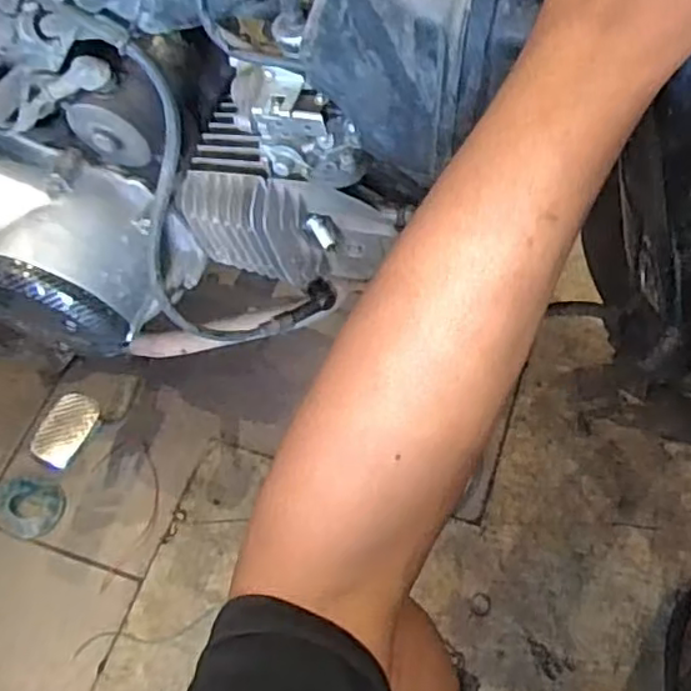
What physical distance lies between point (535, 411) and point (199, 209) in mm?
468

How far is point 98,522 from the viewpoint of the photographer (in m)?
0.832

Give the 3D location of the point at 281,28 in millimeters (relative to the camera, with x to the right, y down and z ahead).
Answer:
(-32, -171, 387)

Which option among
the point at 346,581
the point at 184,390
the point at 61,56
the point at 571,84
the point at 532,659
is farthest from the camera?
the point at 184,390

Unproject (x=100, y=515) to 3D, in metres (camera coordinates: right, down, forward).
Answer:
(-0.260, 0.183, 0.834)

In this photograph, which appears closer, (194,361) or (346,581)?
(346,581)

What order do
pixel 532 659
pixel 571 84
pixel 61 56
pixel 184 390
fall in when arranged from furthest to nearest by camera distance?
1. pixel 184 390
2. pixel 532 659
3. pixel 61 56
4. pixel 571 84

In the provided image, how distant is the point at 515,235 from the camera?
22.5cm

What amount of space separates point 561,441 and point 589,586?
156 mm

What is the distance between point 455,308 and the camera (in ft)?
0.772

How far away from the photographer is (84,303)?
540 mm

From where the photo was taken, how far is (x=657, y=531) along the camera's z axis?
76.2 cm

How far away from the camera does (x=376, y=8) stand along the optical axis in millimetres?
291

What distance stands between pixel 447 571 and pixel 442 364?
1.906 ft

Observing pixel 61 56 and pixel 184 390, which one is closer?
pixel 61 56

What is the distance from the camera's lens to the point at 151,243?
0.544 meters

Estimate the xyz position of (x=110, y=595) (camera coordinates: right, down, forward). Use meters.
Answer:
(-0.240, 0.261, 0.807)

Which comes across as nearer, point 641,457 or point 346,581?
point 346,581

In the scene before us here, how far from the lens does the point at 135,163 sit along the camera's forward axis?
52.5 cm

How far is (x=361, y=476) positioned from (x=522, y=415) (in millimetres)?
620

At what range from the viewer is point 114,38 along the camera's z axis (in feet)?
1.487

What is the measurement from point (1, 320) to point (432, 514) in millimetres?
449

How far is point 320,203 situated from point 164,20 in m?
0.158
